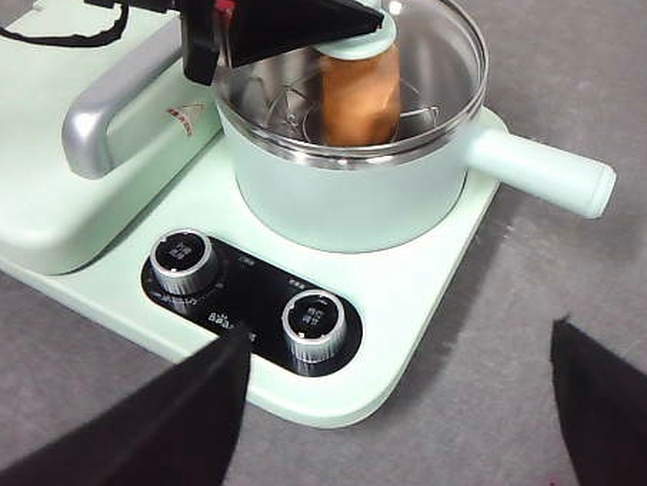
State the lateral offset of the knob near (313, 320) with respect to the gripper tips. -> left by 1.8 inches
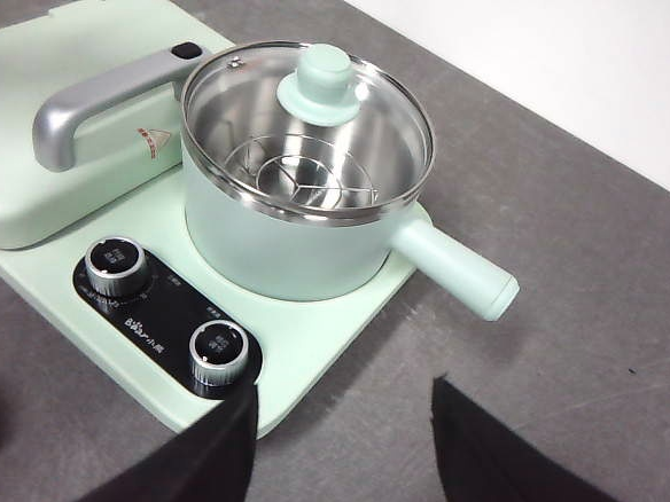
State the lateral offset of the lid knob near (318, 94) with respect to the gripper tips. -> left by 0.6 inches
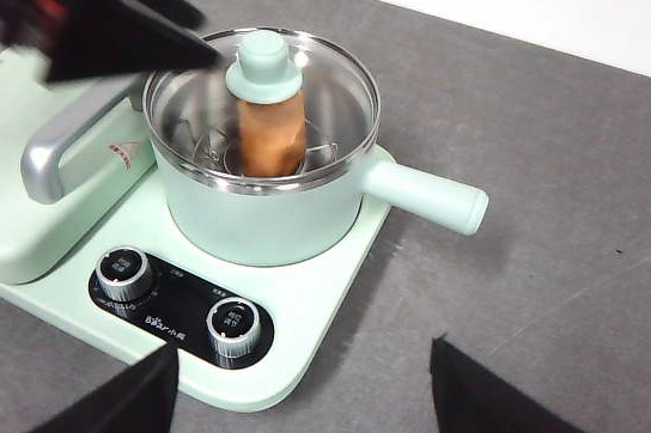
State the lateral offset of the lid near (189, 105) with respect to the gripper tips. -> left by 3.3 inches
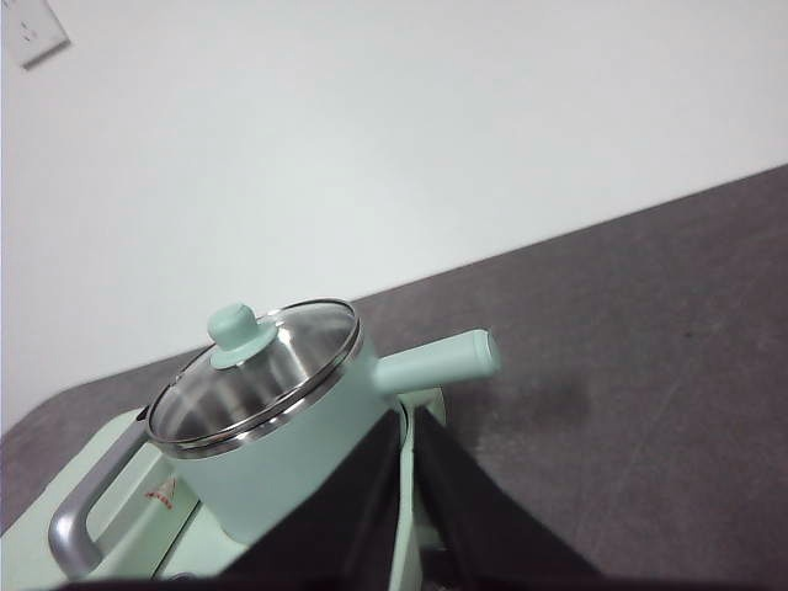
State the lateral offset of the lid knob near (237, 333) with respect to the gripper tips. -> left by 4.3 inches
